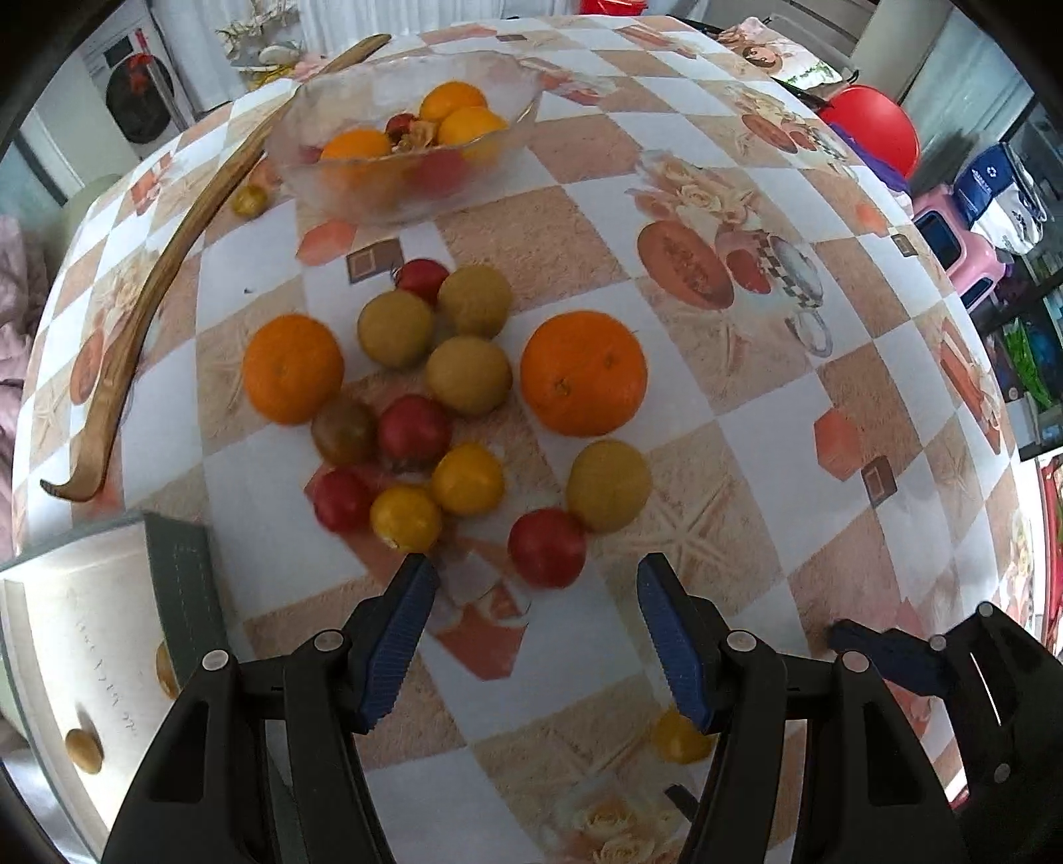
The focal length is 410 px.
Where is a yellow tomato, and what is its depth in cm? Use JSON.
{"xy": [466, 478], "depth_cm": 11.4}
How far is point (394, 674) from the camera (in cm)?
7.8
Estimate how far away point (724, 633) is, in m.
0.08
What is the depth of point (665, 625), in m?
0.09
